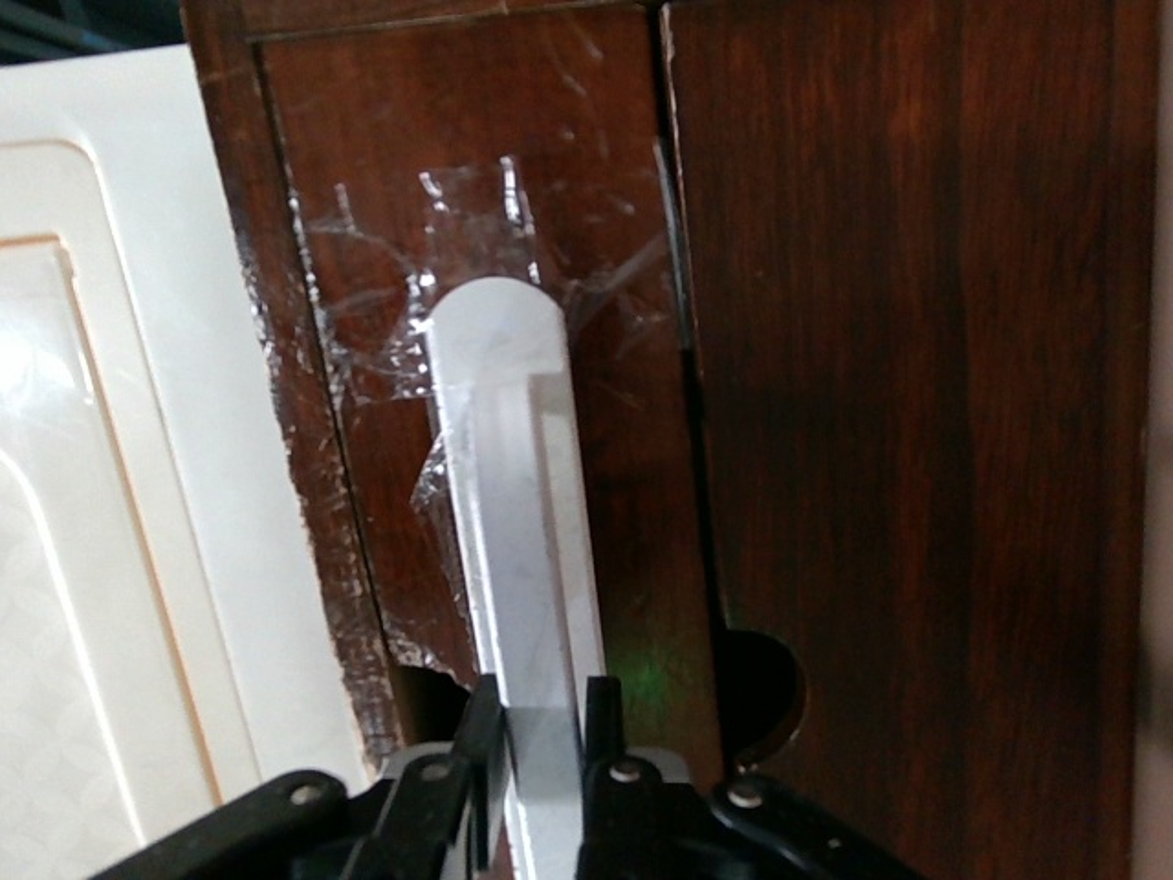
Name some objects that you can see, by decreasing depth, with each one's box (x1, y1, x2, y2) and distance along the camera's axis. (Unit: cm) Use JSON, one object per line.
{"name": "white panel door", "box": [0, 48, 370, 880], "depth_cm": 17.9}
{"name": "dark wooden cabinet", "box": [187, 0, 1157, 880], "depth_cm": 17.0}
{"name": "clear tape", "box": [385, 156, 669, 596], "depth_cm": 15.2}

